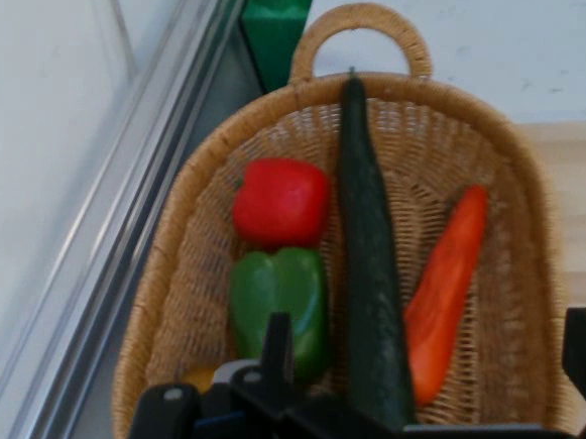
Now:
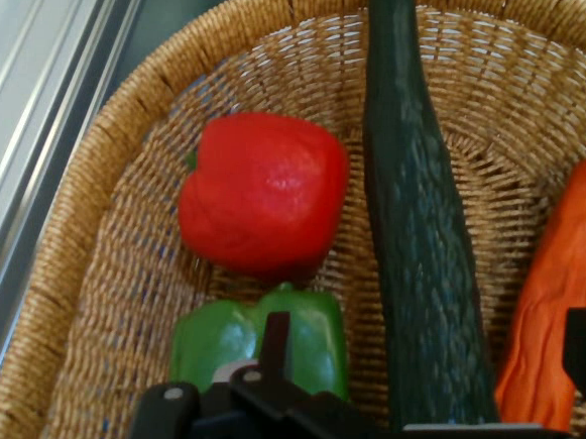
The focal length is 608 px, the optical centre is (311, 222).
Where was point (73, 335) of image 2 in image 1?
[173, 278]
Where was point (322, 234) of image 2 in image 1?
[313, 222]
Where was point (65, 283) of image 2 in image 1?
[170, 246]
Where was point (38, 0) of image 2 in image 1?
[136, 99]
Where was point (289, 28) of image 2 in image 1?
[297, 112]
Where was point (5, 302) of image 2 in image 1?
[113, 290]
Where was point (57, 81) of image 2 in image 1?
[150, 150]
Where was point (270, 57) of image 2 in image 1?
[287, 128]
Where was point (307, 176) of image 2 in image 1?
[304, 188]
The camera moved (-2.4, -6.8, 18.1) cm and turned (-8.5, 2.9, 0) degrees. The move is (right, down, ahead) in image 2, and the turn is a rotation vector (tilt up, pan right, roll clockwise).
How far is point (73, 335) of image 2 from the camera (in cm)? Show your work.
Match in image 1: (173, 278)
Lens distortion: small
With the camera's turn undone = (173, 278) rotated by (8.5, -2.9, 0) degrees = (141, 188)
Disparity in y = 188 − 335 = -147 px
Pixels from centre = 188 − 222 = -34 px
Depth = (focal length × move down − pixels from centre × move ahead) / disparity = (608 × (-6.8) − (-34) × 18.1) / (-147) = (-4134.4 − (-615.4)) / (-147) = -3519 / (-147) = 23.9 cm
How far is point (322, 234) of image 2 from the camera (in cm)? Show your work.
Match in image 1: (313, 222)
Lens distortion: small
With the camera's turn undone = (313, 222) rotated by (8.5, -2.9, 0) degrees = (282, 131)
Disparity in y = 131 − 234 = -103 px
Pixels from centre = 131 − 222 = -91 px
Depth = (focal length × move down − pixels from centre × move ahead) / disparity = (608 × (-6.8) − (-91) × 18.1) / (-103) = (-4134.4 − (-1647.1)) / (-103) = -2487.3 / (-103) = 24.1 cm
